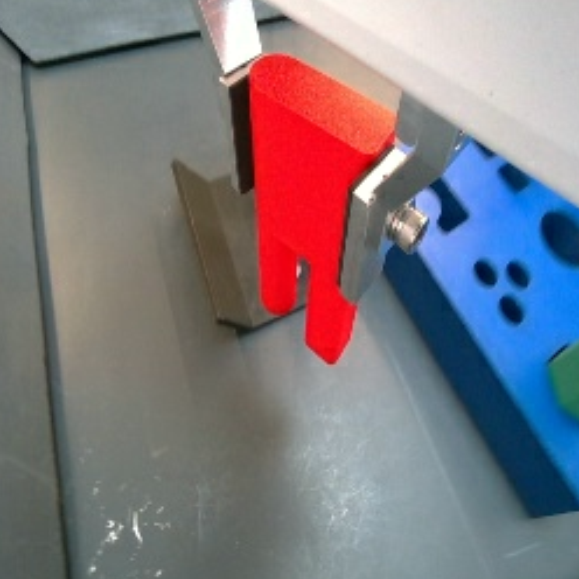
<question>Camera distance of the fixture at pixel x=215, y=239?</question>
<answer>30.0 cm</answer>
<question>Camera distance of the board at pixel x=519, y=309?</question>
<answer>26.9 cm</answer>
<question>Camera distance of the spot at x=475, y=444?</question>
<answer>27.6 cm</answer>
